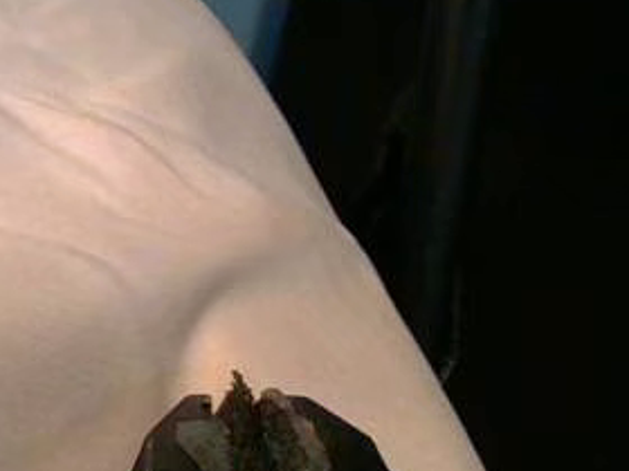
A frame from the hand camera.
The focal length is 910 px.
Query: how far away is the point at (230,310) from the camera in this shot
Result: 12.9 cm
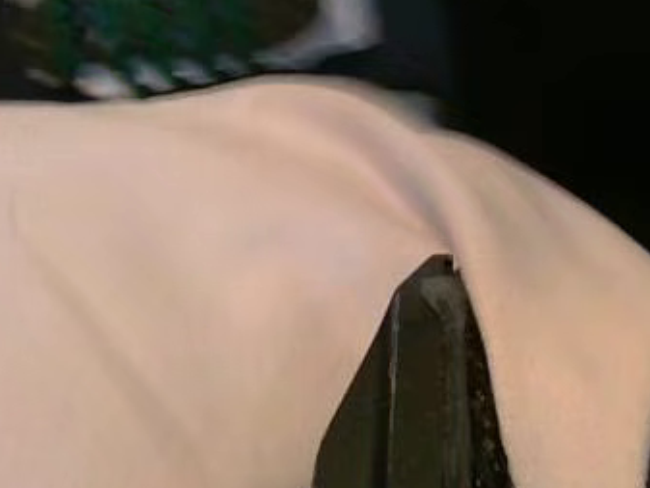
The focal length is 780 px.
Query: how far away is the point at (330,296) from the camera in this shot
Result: 11.0 cm
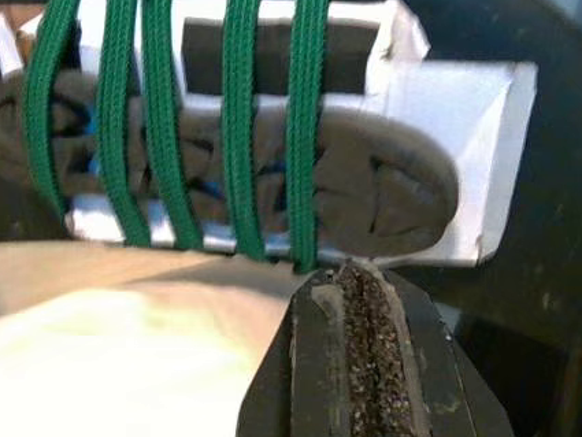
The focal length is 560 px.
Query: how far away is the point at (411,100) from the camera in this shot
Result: 24.1 cm
